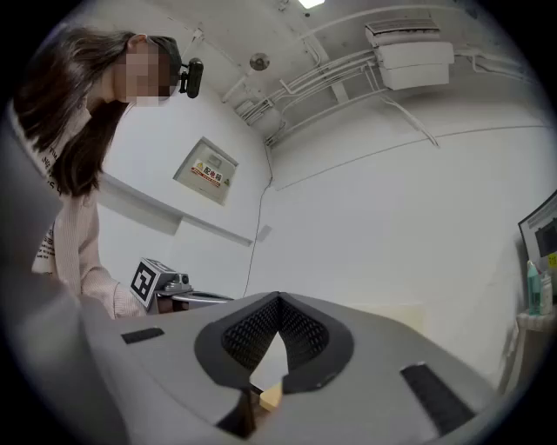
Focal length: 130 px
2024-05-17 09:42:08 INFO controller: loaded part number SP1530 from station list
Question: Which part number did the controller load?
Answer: SP1530

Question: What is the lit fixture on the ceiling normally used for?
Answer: It is normally used to light up the room.

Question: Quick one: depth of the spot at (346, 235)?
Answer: about 81.9 cm

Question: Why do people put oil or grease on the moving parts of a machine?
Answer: It reduces friction and wear so the parts move smoothly.

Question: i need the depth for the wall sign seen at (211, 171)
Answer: about 100.2 cm

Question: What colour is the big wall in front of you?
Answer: White

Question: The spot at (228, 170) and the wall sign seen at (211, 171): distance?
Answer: about 17.2 cm

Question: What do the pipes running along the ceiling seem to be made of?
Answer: They look like painted metal or plastic, but the photo doesn't make it certain which.

